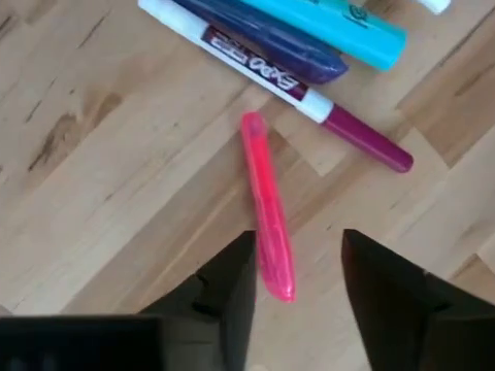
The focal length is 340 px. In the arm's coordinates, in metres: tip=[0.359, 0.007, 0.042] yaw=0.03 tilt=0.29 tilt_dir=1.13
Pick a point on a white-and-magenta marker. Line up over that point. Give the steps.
White-and-magenta marker: at (323, 111)
Going straight down, the gripper lands at: (279, 215)
Error right in the picture ≈ 0.018 m
Error up in the picture ≈ 0.047 m
Picture right, in the arm's axes = (cos(yaw), sin(yaw)) = (cos(0.03), sin(0.03)) = (1.000, 0.030)
Picture up, in the arm's axes = (-sin(yaw), cos(yaw)) = (-0.030, 1.000)
Move = error right × picture right + error up × picture up = 0.018 × (1.000, 0.030) + 0.047 × (-0.030, 1.000) = (0.017, 0.048) m
New position = tip + move = (0.359, 0.007) + (0.017, 0.048) = (0.376, 0.055) m
Distance to move = √(0.017² + 0.048²) = 0.051 m
Lined up before moving (within 0.02 m)? 0.051 ≥ 0.02, so no
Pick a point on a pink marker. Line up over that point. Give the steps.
Pink marker: at (272, 240)
Going straight down, the gripper lands at: (279, 215)
Error right in the picture ≈ -0.003 m
Error up in the picture ≈ -0.012 m
Picture right, in the arm's axes = (cos(yaw), sin(yaw)) = (cos(0.03), sin(0.03)) = (1.000, 0.030)
Picture up, in the arm's axes = (-sin(yaw), cos(yaw)) = (-0.030, 1.000)
Move = error right × picture right + error up × picture up = -0.003 × (1.000, 0.030) + (-0.012) × (-0.030, 1.000) = (-0.003, -0.012) m
New position = tip + move = (0.359, 0.007) + (-0.003, -0.012) = (0.356, -0.005) m
Distance to move = √((-0.003)² + (-0.012)²) = 0.012 m
Lined up before moving (within 0.02 m)? 0.012 < 0.02, so yes
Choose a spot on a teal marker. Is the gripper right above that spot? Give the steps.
Teal marker: at (332, 20)
Going straight down, the gripper lands at: (279, 215)
Error right in the picture ≈ 0.019 m
Error up in the picture ≈ 0.082 m
Picture right, in the arm's axes = (cos(yaw), sin(yaw)) = (cos(0.03), sin(0.03)) = (1.000, 0.030)
Picture up, in the arm's axes = (-sin(yaw), cos(yaw)) = (-0.030, 1.000)
Move = error right × picture right + error up × picture up = 0.019 × (1.000, 0.030) + 0.082 × (-0.030, 1.000) = (0.017, 0.083) m
New position = tip + move = (0.359, 0.007) + (0.017, 0.083) = (0.376, 0.090) m
Distance to move = √(0.017² + 0.083²) = 0.085 m
Lined up (within 0.02 m)? 0.085 ≥ 0.02, so no
